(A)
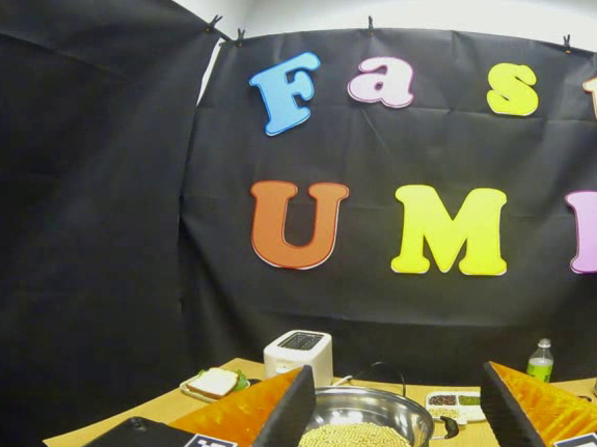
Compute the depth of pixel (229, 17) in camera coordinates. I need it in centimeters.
Around 126.1 cm.
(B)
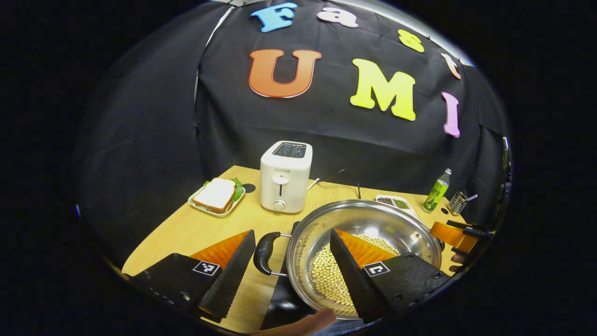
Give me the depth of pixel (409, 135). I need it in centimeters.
Around 53.1 cm.
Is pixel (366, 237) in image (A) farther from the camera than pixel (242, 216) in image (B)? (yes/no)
Yes.
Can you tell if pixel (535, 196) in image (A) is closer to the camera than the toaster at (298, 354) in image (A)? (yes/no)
No.
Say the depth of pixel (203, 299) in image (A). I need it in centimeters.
Around 105.3 cm.
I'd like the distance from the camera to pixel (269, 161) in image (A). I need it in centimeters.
Around 108.9 cm.
